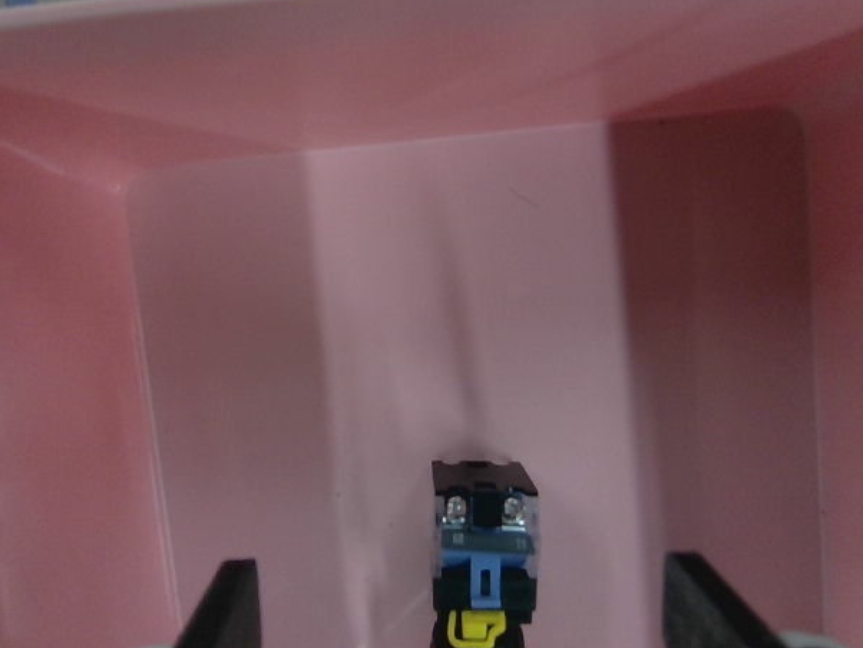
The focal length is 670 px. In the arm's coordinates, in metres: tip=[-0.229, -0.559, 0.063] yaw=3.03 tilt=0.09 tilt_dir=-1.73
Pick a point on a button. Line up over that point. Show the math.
Button: pixel (483, 559)
Spot straight below the gripper: (451, 538)
Gap right in the image ≈ 0.010 m
Gap up in the image ≈ -0.006 m
Image right, in the arm's axes = (cos(yaw), sin(yaw)) = (cos(3.03), sin(3.03)) = (-0.994, 0.111)
Image up, in the arm's axes = (-sin(yaw), cos(yaw)) = (-0.111, -0.994)
Move = gap right × image right + gap up × image up = 0.010 × (-0.994, 0.111) + (-0.006) × (-0.111, -0.994) = (-0.009, 0.007) m
Target = tip + move = (-0.229, -0.559) + (-0.009, 0.007) = (-0.238, -0.552) m
Distance to move = √((-0.009)² + 0.007²) = 0.011 m
Already lined up (within 0.02 m)? 0.011 < 0.02, so yes
